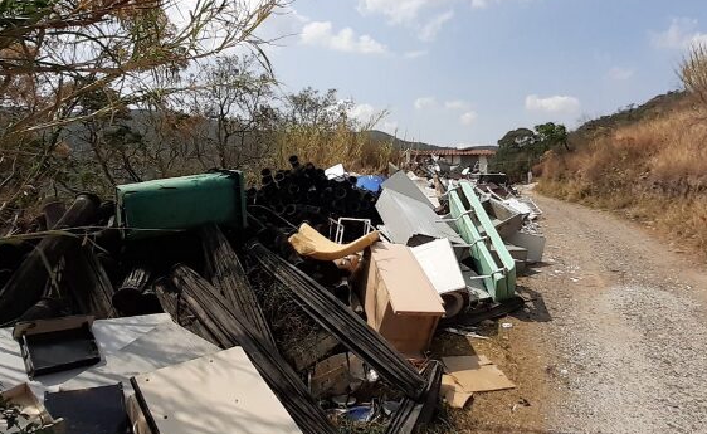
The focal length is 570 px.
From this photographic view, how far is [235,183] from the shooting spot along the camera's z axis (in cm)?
462

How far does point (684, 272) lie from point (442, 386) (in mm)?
4643

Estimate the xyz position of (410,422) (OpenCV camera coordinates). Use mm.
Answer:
(326, 1161, 3196)

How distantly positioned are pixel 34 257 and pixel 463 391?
297 centimetres

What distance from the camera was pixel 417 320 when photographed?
164 inches

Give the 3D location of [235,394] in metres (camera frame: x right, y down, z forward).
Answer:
(-0.55, 0.84, 2.72)

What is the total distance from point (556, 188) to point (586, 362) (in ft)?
44.9

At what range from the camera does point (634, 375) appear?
422cm

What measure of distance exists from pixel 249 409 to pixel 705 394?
3219 mm

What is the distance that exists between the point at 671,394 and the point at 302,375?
2.59 metres

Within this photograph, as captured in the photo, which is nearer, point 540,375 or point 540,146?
point 540,375

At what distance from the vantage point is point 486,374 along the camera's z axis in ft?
13.7

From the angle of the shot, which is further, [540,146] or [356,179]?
[540,146]

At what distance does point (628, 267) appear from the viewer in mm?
7221

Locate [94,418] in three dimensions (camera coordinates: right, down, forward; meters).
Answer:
(-1.07, 0.84, 2.41)

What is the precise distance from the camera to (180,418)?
2467 millimetres

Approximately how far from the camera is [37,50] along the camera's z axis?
63.9 inches

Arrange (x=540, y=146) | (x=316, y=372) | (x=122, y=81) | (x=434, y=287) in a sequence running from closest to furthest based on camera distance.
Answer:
(x=122, y=81), (x=316, y=372), (x=434, y=287), (x=540, y=146)

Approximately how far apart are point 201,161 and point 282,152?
8.35 ft

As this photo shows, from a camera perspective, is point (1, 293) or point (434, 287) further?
point (434, 287)

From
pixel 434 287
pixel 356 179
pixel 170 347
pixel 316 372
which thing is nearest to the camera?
pixel 170 347

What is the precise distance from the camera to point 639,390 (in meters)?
3.98

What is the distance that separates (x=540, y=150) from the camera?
30005mm
